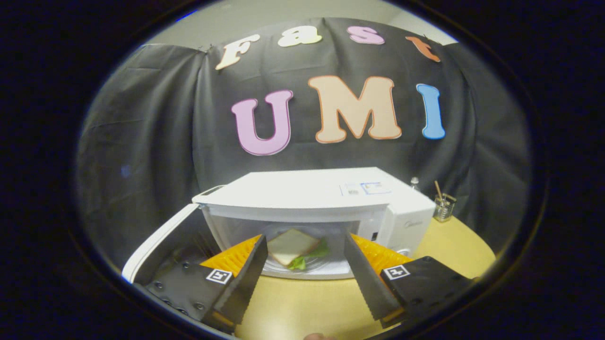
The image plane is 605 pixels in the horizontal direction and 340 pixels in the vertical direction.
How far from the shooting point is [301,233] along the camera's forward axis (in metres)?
0.393

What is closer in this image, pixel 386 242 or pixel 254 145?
pixel 386 242

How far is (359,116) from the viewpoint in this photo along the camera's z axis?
20.65 inches

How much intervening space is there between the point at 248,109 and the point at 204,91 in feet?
1.232

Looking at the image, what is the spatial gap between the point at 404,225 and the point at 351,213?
0.091m

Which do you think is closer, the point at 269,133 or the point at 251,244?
the point at 251,244

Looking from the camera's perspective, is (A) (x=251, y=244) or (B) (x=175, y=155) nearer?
(A) (x=251, y=244)

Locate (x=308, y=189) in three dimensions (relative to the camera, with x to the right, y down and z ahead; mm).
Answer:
(10, 35, 284)

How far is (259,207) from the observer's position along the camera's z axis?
22.2 centimetres

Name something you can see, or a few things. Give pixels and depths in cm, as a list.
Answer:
- microwave (311,198): 24.1 cm
- sandwich (295,250): 33.2 cm

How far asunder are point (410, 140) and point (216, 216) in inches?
28.36

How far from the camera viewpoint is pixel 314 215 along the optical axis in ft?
0.709

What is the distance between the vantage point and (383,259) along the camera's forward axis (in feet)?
0.286

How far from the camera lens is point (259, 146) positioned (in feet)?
2.064

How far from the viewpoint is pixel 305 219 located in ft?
0.722

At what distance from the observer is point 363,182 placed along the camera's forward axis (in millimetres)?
303

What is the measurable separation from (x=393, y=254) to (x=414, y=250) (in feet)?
0.645

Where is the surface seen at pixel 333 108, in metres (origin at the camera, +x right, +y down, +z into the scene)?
(0.121, -0.289, 0.535)
